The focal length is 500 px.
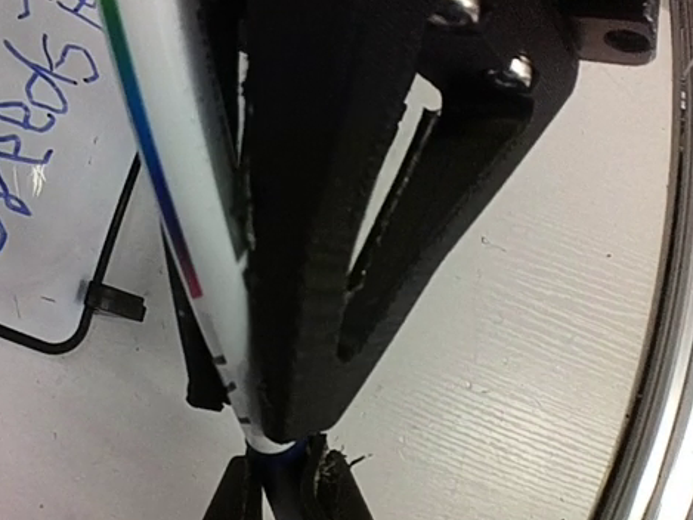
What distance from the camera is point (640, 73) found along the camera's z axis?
0.32m

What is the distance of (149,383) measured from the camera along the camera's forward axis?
256mm

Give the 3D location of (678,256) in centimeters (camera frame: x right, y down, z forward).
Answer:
(20.9, 0.2, 27.0)

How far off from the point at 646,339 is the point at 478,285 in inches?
4.29

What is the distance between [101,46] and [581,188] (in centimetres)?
30.7

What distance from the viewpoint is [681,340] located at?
24.6 cm

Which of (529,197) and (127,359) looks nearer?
(127,359)

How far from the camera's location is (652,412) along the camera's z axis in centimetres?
23.7

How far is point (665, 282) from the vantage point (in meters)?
0.27

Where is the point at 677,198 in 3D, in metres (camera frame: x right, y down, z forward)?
(0.222, -0.035, 0.286)

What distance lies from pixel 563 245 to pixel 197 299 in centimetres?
26.2

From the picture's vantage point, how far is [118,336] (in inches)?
10.43

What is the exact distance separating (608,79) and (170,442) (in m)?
0.37

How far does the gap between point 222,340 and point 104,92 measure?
0.829ft

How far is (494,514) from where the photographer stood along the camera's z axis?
0.755ft

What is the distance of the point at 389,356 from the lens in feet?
0.85

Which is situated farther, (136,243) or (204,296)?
(136,243)

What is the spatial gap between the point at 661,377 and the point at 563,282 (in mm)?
82

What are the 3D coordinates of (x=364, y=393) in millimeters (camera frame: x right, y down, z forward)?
(10, 69, 253)

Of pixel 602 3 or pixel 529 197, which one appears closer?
pixel 602 3

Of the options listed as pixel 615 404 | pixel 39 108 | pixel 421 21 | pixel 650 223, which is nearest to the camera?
pixel 421 21

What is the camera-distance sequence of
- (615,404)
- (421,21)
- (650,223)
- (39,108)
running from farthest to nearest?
(650,223) > (615,404) > (39,108) > (421,21)

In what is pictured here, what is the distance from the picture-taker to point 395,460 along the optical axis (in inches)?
9.53
